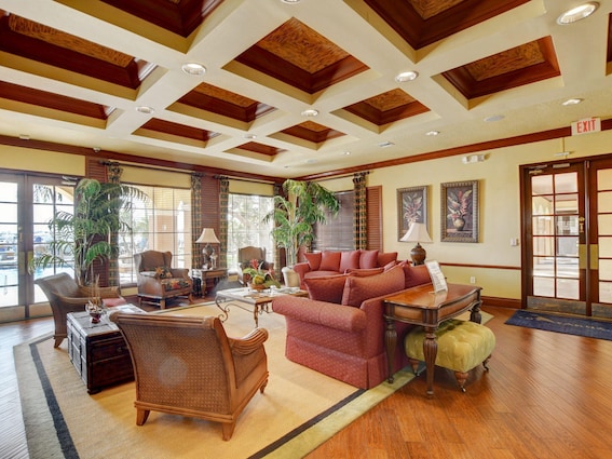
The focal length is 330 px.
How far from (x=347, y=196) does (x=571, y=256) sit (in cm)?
424

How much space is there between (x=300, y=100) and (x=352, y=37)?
4.05ft

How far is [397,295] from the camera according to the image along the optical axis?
10.2ft

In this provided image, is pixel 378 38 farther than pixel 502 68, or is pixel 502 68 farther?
pixel 502 68

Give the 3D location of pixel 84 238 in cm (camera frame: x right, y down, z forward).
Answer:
(-357, 14, 511)

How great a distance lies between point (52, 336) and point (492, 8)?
5614 mm

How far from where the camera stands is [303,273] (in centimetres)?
687

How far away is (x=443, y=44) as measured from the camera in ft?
9.11

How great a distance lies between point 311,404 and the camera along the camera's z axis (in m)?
2.56

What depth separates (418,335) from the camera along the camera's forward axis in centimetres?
301

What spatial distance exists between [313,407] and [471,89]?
392 cm

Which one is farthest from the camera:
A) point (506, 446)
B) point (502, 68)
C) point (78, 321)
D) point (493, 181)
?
point (493, 181)

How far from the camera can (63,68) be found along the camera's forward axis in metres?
3.05

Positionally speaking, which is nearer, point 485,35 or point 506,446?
point 506,446

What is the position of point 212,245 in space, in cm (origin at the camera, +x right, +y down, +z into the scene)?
(-212, 36, 726)

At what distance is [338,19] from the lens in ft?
7.48

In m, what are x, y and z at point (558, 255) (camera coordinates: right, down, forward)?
(3.96, 0.41, 5.34)

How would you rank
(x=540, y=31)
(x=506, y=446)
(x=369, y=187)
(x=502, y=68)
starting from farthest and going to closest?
(x=369, y=187) → (x=502, y=68) → (x=540, y=31) → (x=506, y=446)

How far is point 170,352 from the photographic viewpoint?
6.81 ft

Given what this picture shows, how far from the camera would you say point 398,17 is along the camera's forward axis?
2.58 meters

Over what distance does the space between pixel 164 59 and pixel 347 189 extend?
5.61m

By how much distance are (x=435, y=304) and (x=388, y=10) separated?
232cm

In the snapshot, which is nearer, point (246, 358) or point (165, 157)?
point (246, 358)
